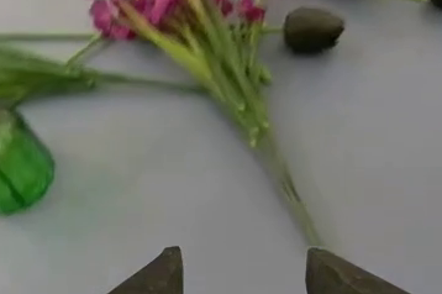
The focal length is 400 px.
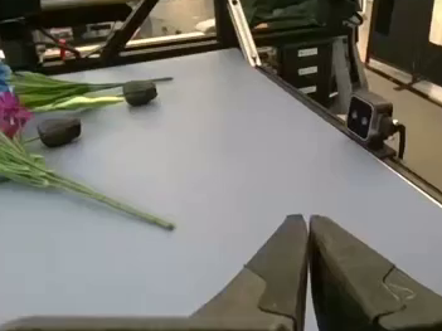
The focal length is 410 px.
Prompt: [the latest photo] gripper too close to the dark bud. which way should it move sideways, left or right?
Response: right

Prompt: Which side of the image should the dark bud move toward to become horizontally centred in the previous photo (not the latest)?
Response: left

